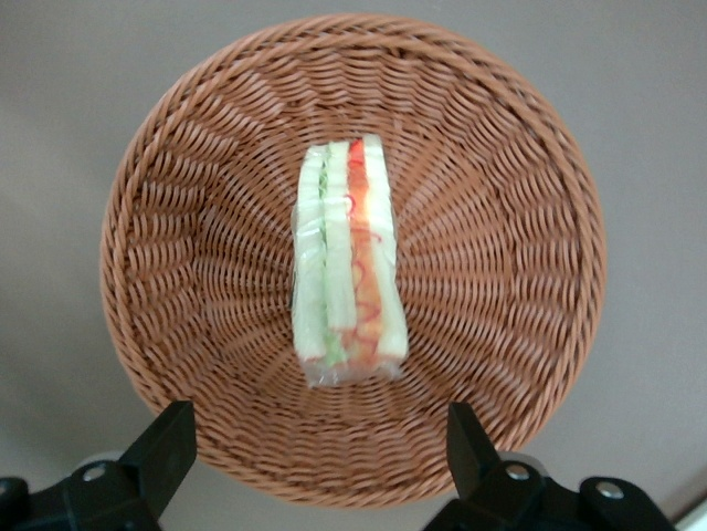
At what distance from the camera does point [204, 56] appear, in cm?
Somewhere near 27.9 cm.
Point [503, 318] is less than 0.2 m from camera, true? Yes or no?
No
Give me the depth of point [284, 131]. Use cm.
Roughly 27.4 cm.
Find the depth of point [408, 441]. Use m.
About 0.293 m from the camera.
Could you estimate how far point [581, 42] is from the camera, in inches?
Looks like 10.6 in.
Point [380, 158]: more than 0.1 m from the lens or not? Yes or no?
Yes
